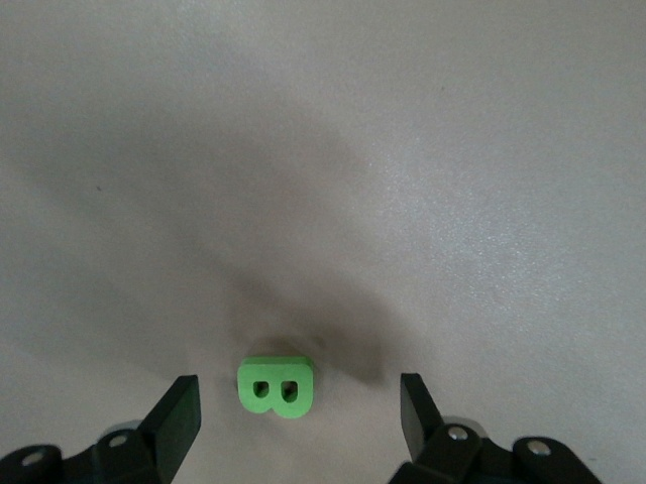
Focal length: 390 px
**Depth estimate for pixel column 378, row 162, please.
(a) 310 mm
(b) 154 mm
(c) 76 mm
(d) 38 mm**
b

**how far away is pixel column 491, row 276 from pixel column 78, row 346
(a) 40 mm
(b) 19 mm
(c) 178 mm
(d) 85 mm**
c

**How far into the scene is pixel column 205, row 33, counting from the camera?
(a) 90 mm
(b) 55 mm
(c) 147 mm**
c

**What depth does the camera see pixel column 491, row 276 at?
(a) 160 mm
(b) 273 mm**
a

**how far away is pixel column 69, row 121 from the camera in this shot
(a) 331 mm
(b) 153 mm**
b

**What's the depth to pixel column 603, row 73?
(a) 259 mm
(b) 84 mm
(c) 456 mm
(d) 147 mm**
d

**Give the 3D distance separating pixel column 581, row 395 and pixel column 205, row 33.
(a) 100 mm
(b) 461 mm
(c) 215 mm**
c

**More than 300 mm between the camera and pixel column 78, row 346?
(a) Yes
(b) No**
b

